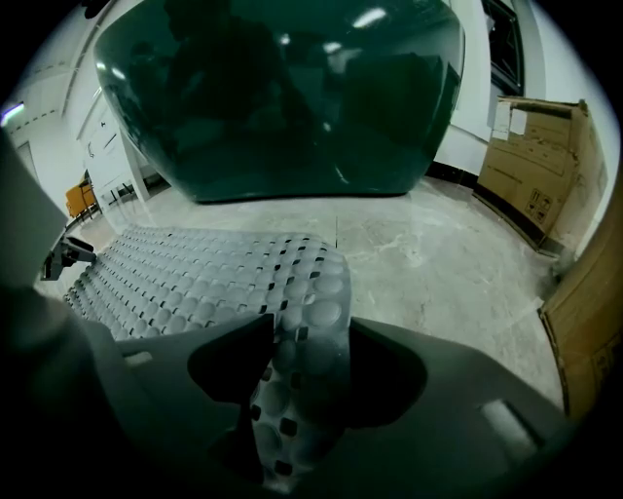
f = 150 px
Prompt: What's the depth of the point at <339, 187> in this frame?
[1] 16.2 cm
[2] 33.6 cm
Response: [2]

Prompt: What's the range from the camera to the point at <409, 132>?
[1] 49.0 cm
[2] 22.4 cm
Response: [2]

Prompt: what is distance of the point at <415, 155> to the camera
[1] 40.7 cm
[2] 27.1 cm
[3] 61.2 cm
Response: [2]

